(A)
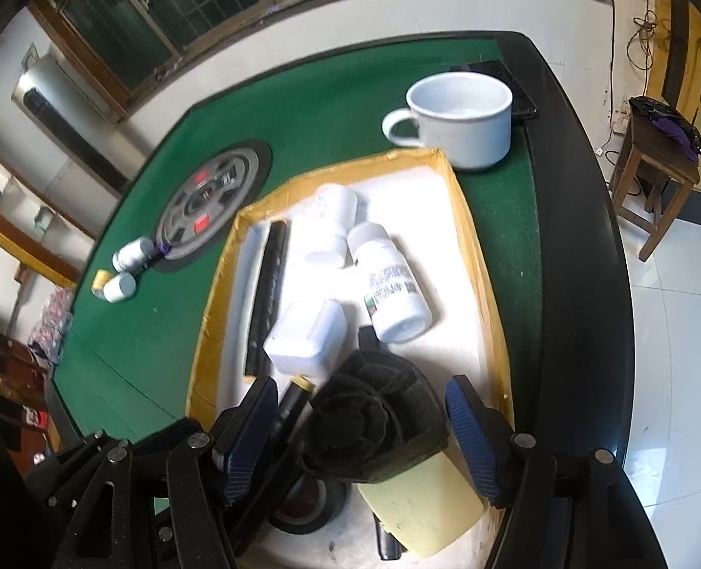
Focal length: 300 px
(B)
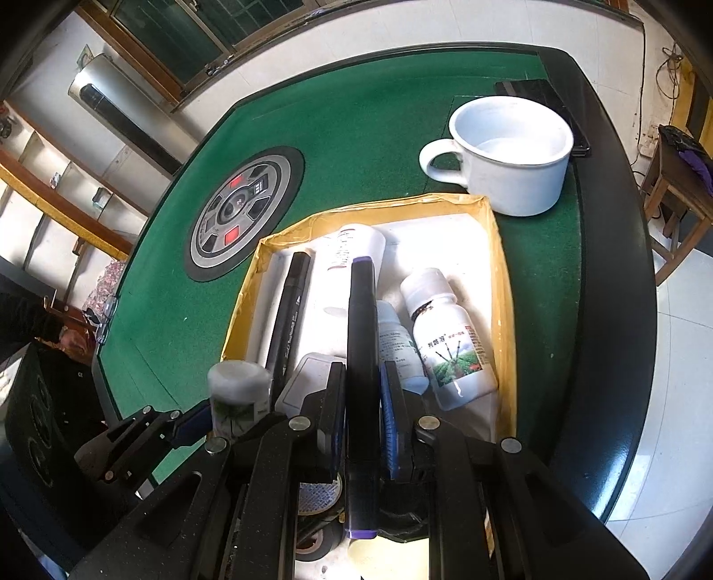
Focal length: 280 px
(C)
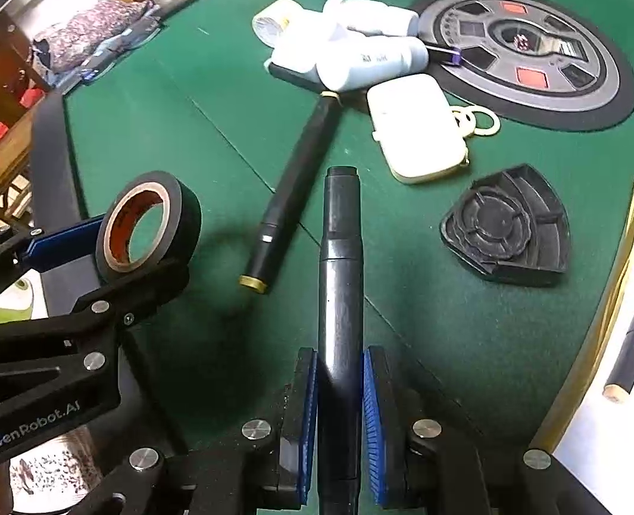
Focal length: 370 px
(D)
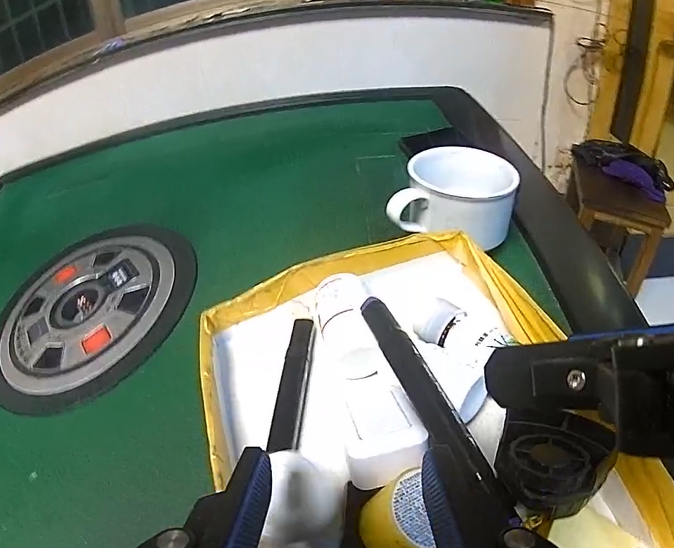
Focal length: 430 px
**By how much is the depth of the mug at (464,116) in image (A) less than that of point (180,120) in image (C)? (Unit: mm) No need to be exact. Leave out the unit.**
115

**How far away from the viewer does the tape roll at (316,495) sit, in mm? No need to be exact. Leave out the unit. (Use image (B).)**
112

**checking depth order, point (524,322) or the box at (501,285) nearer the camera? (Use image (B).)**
box at (501,285)

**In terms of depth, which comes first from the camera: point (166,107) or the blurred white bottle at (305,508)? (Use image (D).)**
blurred white bottle at (305,508)

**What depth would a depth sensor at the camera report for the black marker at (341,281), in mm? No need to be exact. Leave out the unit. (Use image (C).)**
115

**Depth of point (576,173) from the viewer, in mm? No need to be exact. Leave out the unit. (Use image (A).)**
187

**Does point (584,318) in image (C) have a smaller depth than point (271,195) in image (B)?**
yep

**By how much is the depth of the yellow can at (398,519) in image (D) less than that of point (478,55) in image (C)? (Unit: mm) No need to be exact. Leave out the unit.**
97

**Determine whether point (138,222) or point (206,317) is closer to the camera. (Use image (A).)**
point (206,317)

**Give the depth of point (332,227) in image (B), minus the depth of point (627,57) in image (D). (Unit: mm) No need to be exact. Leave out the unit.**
-870

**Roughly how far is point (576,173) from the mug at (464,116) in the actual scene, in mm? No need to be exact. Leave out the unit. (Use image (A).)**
114

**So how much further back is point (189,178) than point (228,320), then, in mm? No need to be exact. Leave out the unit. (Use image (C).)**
52

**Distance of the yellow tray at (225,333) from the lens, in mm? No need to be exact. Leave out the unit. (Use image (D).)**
272

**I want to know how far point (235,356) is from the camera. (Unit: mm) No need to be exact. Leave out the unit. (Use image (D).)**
266

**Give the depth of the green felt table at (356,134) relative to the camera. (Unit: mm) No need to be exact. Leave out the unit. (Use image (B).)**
287

